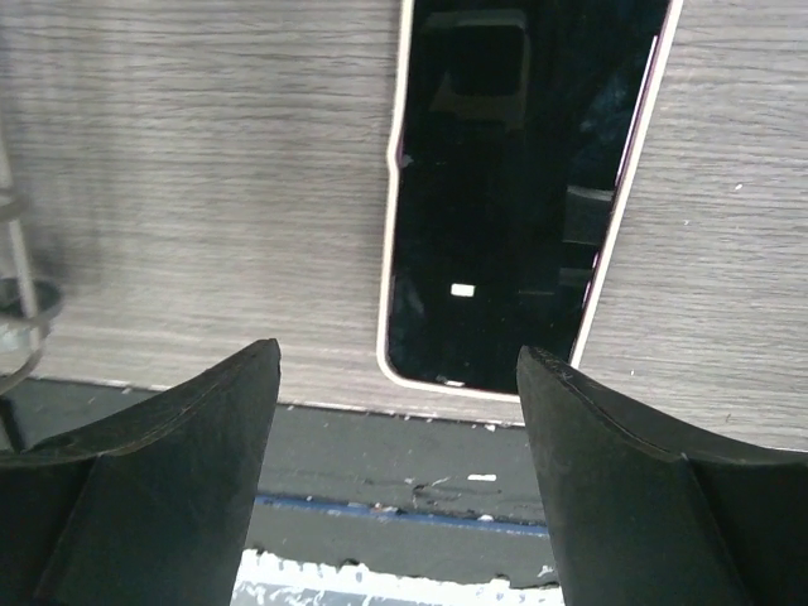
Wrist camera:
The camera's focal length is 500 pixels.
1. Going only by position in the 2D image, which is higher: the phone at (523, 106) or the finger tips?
the phone at (523, 106)
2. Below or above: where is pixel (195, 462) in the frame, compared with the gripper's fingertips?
below
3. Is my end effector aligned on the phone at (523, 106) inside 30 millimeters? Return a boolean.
false
